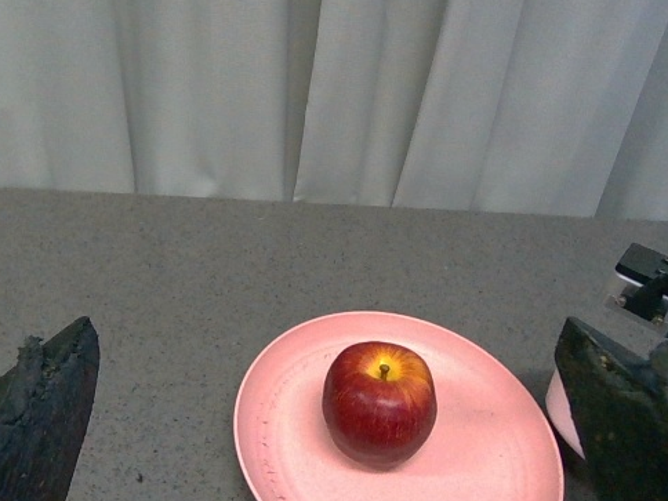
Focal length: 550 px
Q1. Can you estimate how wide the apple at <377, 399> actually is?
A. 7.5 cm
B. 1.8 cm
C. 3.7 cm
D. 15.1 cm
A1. A

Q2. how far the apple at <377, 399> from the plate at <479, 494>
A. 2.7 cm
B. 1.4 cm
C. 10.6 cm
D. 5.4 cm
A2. C

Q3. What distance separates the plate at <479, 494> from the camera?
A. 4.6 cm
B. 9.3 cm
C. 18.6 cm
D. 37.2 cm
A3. D

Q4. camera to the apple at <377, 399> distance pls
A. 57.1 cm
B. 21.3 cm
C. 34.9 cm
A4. C

